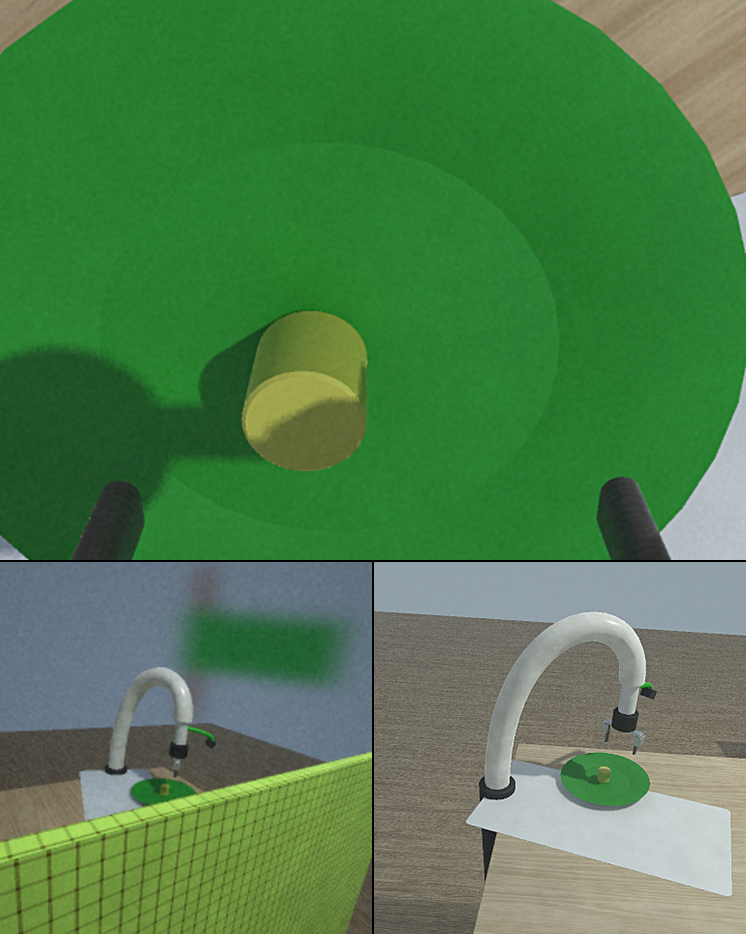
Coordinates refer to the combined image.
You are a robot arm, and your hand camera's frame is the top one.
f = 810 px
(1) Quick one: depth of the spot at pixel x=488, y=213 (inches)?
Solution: about 8.4in
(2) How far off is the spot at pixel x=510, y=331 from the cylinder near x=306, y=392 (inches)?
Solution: about 2.5in
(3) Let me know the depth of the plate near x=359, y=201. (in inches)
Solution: about 8.4in
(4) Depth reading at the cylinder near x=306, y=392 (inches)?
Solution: about 8.0in
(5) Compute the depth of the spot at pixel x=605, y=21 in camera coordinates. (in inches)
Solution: about 7.7in
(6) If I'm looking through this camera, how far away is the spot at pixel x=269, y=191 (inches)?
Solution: about 8.3in
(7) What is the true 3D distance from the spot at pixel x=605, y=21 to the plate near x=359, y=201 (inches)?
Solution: about 3.0in
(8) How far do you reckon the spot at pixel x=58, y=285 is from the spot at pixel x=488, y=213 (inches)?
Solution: about 4.6in
